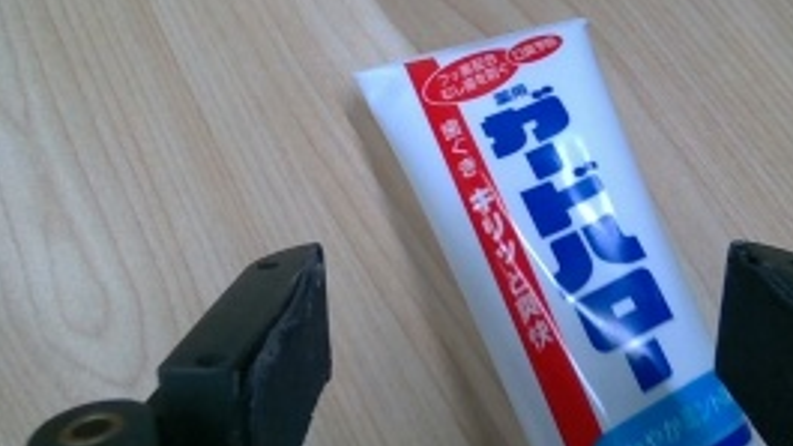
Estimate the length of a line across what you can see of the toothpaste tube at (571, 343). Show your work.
True size ≈ 4.0 cm
Edges: (502, 374), (691, 291)
Size in pixels = sqrt((691 - 502)^2 + (374 - 291)^2) = 206 px
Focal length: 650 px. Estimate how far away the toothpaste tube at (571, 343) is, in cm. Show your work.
Depth = focal length * true size / size in pixels = 650 * 4.0 / 206 = 12.6 cm
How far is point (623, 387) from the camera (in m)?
0.116
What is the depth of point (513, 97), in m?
0.149
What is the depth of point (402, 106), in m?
0.150
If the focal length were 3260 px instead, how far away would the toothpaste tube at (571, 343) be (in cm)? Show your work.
Depth = focal length * true size / size in pixels = 3260 * 4.0 / 206 = 63.3 cm
